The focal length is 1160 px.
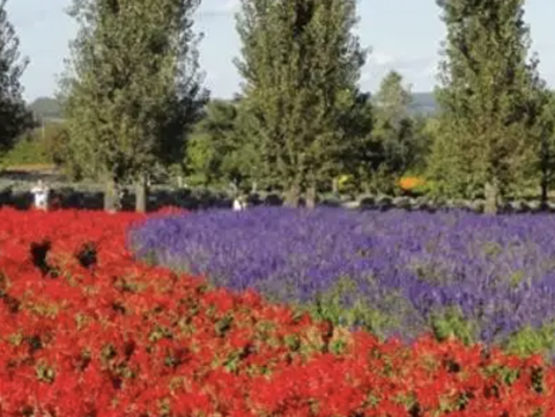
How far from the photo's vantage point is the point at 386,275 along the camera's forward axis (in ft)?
31.3

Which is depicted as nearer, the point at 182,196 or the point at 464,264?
the point at 464,264

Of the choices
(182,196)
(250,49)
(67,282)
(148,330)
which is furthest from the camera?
(182,196)

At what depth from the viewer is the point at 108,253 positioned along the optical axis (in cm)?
1456

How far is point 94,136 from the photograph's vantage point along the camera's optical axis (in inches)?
1209

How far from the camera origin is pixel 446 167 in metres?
38.8

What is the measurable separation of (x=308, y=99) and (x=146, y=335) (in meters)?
20.9

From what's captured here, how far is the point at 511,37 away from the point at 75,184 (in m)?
27.3

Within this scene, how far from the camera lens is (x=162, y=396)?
6202mm

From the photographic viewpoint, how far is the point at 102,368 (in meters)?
7.30

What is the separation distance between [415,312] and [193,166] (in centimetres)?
5845

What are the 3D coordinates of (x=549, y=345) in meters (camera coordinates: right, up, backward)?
(1.79, -0.90, -7.66)

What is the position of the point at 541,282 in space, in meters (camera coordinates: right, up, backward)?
(2.02, -0.56, -8.86)

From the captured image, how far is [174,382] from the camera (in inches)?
264

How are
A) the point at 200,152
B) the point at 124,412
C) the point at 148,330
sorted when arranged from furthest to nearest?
the point at 200,152 → the point at 148,330 → the point at 124,412

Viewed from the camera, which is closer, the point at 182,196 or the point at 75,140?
the point at 75,140

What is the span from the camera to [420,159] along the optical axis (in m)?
64.7

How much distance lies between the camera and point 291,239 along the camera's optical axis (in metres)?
12.9

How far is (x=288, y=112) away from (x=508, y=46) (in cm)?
619

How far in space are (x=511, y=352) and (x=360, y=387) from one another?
64.8 inches

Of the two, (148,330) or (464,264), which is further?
(464,264)

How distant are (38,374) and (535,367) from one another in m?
3.14

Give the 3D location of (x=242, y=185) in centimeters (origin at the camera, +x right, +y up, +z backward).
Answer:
(-177, 113, -5804)
